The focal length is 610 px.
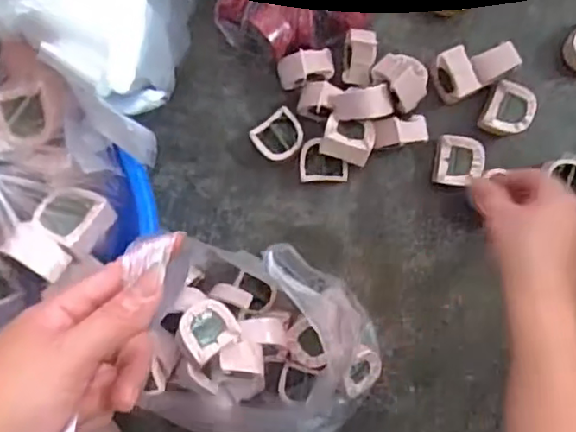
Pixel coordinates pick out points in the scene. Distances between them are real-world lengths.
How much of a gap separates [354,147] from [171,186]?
0.629 feet

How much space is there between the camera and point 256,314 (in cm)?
57.0

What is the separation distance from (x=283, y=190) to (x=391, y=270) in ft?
0.441

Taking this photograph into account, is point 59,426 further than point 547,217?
No

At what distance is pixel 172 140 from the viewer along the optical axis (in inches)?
24.35

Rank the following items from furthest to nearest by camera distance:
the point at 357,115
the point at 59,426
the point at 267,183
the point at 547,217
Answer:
1. the point at 267,183
2. the point at 357,115
3. the point at 547,217
4. the point at 59,426

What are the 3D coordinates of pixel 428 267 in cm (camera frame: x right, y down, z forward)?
(14.1, 5.2, 60.8)

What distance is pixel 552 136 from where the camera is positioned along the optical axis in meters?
0.599

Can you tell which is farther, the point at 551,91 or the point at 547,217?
the point at 551,91

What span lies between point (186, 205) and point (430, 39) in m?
0.302

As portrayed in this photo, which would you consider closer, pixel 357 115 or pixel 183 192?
pixel 357 115

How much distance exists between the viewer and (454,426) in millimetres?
606

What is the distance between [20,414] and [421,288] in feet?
1.409

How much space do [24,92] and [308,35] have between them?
0.258 meters

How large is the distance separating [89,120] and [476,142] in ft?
1.140

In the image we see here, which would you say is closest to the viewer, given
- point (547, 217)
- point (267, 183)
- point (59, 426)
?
point (59, 426)

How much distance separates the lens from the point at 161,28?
0.450 metres

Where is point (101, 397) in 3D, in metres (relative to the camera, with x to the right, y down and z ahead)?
(-0.093, 0.090, 0.305)

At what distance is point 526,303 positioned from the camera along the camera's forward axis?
374 mm

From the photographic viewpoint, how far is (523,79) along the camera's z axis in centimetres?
60.4

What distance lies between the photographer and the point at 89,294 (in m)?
0.310

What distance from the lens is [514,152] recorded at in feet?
1.972

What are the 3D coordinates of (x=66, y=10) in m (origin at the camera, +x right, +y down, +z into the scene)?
(-0.152, -0.140, 0.418)
